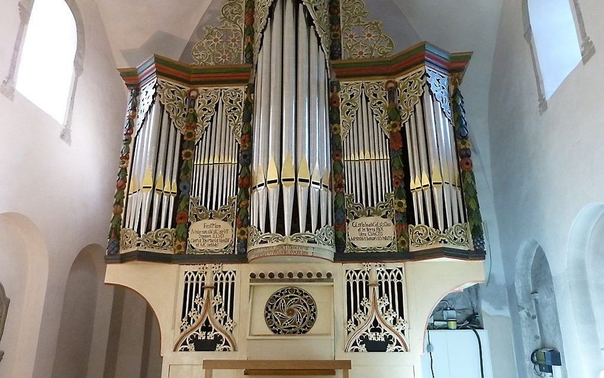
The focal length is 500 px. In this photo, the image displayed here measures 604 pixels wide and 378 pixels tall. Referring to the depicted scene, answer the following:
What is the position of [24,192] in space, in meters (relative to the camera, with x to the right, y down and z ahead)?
(-3.51, 0.05, 6.38)

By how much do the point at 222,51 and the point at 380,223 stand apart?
3.41m

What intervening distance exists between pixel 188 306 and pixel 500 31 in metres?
6.40

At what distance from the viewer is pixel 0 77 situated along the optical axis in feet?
19.6

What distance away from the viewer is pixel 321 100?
662cm

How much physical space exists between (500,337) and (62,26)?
8.33 m

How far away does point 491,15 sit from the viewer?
8203 millimetres

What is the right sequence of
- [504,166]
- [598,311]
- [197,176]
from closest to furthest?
[598,311], [197,176], [504,166]

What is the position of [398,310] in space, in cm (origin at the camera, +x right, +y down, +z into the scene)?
(112, 142, 590)

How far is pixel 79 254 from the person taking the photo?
796 centimetres

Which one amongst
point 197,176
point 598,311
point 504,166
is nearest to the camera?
point 598,311

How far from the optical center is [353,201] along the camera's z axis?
630 centimetres

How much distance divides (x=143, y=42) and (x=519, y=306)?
7665 millimetres

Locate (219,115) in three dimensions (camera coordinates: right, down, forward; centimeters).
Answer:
(-112, -100, 689)

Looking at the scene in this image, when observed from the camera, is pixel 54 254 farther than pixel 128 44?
No

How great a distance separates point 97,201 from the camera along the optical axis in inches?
326

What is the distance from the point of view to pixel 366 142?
21.5ft

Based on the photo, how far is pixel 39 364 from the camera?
6727 mm

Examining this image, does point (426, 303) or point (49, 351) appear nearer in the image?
point (426, 303)

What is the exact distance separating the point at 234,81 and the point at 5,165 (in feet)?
9.96

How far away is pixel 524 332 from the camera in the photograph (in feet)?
24.6

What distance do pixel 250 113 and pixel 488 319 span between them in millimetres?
4992

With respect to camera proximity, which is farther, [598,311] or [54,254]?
[54,254]
